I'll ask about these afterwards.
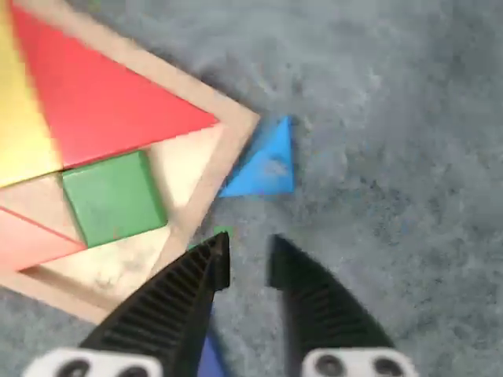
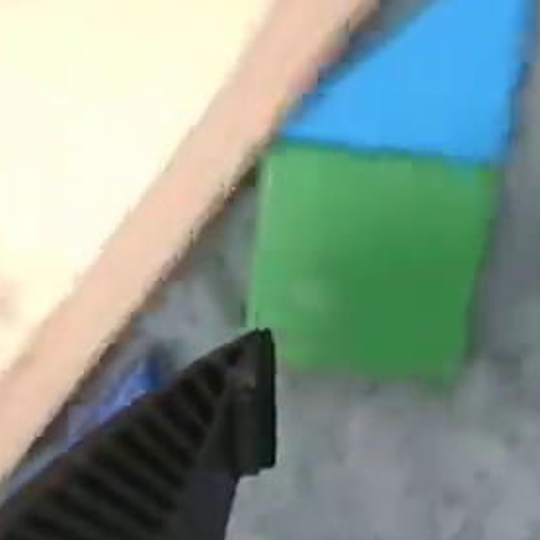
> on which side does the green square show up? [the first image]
left
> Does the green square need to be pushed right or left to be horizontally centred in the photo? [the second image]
left
